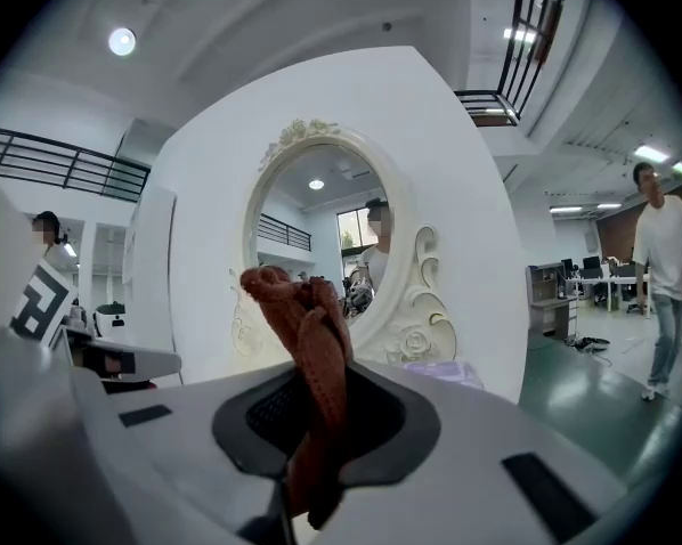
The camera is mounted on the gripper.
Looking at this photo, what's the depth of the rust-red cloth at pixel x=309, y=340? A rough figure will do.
It's about 9 cm away.
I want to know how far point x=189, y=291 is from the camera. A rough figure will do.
Somewhere near 70 cm.
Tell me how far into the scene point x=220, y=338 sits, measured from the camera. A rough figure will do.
Estimated at 56 cm.
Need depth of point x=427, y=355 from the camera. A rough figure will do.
I'd say 30 cm.
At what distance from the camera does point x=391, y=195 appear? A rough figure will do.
It's about 34 cm away.
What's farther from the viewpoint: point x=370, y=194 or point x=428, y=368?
Point x=370, y=194, by depth.
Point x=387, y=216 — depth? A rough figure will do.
I'd estimate 35 cm.
